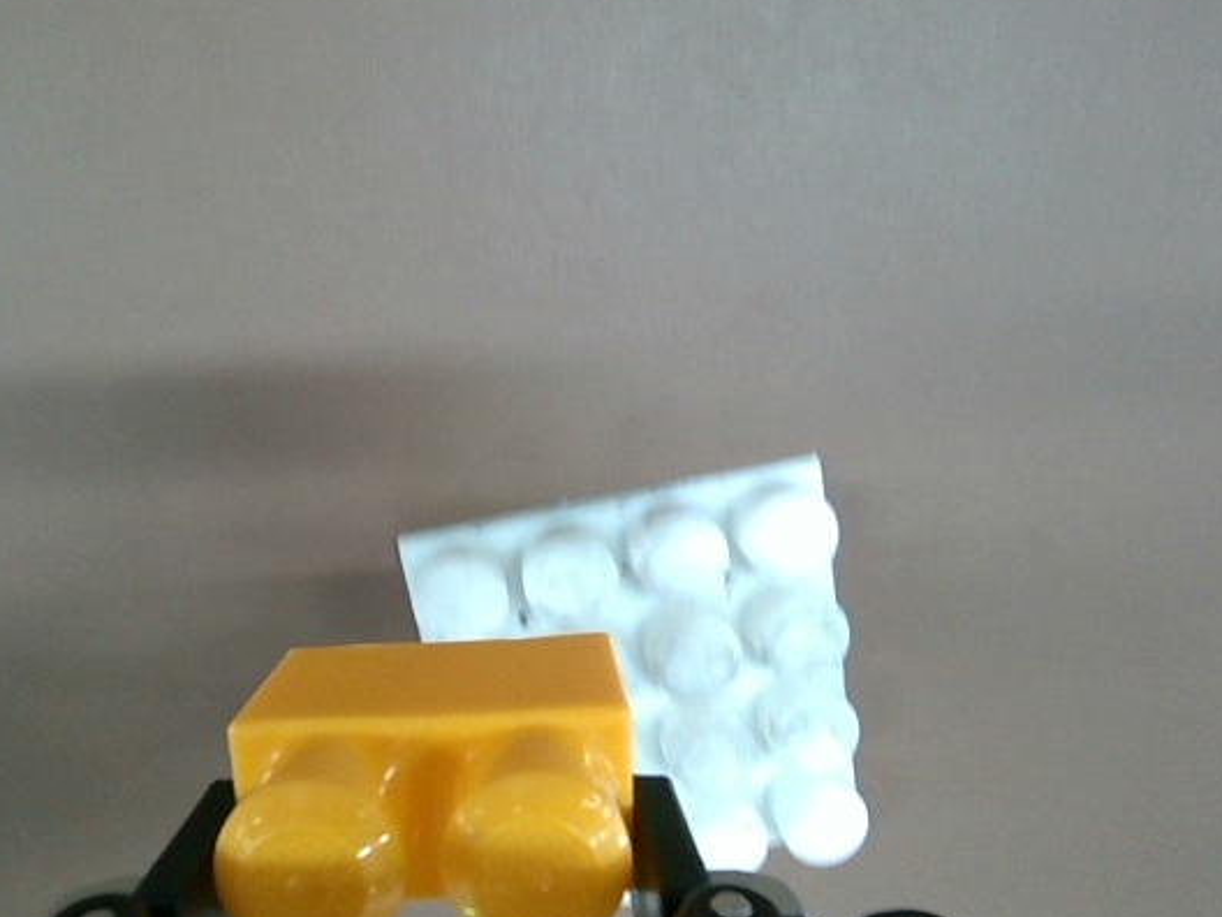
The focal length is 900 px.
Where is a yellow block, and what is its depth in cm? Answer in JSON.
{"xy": [459, 772], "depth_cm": 13.5}
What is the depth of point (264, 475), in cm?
26.4
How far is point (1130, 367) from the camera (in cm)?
26.7
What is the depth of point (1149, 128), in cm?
25.0
